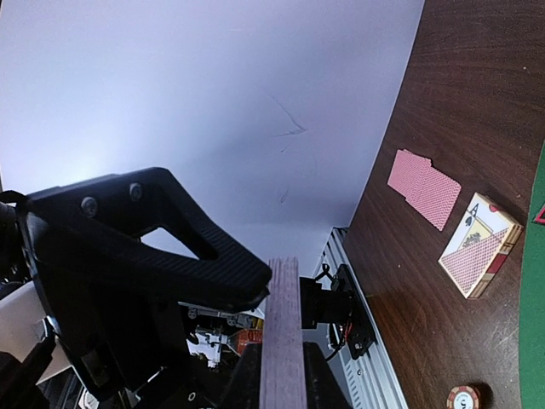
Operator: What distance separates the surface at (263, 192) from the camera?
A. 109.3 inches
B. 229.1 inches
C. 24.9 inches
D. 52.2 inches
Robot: C
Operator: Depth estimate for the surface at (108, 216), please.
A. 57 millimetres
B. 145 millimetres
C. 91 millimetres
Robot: C
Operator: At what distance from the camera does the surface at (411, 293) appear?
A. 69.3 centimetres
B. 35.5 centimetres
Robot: B
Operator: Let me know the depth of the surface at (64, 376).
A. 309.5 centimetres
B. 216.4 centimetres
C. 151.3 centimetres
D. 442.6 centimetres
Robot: A
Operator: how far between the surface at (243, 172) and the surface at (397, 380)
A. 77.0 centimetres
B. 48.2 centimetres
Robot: B
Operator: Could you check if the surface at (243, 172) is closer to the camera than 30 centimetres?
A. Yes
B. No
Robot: B
